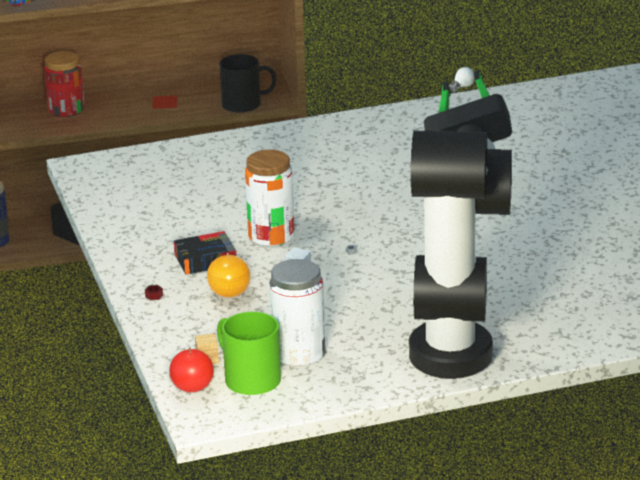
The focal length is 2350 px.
Operator: Roughly how far is the box located at column 202, row 251 from the jar located at column 298, row 311 in the actual scene? (Unit: centimeters)
Robot: 36cm
Operator: Depth to the nut located at column 154, row 292, please. (Unit: centimeters)
Robot: 374cm
Operator: What's the distance to the bulb located at column 462, row 79 from the camera position? (Unit: centimeters)
Robot: 366cm
Operator: Depth of the jar located at column 298, row 311 from the viewer? (Unit: centimeters)
Robot: 351cm
